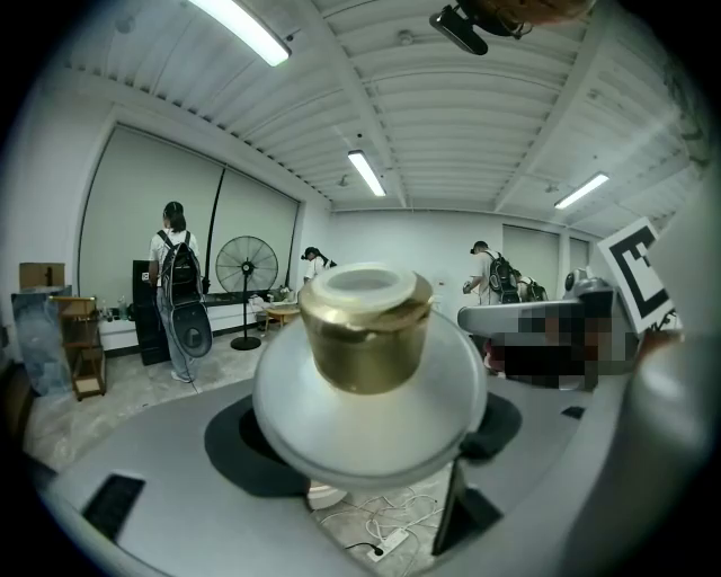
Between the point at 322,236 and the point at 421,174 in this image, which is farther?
the point at 322,236

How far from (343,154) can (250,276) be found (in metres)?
2.168

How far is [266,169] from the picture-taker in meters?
2.207

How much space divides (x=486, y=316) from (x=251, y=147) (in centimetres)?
327.7

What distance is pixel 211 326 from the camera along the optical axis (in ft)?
6.146

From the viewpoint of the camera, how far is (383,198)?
140.68 inches

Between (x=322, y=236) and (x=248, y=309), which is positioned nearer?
(x=248, y=309)

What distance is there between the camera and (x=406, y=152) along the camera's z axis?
6.417 feet

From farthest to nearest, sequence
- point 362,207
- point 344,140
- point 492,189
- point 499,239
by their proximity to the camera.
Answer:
point 362,207 → point 499,239 → point 492,189 → point 344,140

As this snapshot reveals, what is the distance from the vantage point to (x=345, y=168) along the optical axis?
2.505 metres

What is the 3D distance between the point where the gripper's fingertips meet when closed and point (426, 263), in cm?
360.5

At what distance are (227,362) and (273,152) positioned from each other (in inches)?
116.54

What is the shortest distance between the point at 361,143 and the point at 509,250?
11.439ft

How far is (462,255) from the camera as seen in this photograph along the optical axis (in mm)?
3178

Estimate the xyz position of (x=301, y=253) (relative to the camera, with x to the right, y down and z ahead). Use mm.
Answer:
(-1299, -765, 3371)

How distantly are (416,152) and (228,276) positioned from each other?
2.910m

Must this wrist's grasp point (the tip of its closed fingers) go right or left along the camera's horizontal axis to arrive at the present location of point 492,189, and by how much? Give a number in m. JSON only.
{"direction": "right", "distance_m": 2.272}

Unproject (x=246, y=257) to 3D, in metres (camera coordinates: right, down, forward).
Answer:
(-1.428, -0.393, 1.809)

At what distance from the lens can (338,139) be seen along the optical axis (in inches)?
70.72

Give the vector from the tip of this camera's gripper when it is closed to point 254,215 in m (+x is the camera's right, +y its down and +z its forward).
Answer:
(-1.860, -1.303, 2.341)

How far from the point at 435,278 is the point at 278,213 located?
3374 mm

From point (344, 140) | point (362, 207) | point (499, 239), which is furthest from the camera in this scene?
point (362, 207)

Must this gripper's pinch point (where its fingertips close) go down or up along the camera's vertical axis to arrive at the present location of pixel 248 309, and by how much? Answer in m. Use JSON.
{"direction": "down", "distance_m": 0.265}

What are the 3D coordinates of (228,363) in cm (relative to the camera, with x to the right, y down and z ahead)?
(-144.1, 78.2, 144.5)

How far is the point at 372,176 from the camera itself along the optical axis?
2.135 m

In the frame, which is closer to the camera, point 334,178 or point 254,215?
point 254,215

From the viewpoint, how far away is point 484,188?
238.9cm
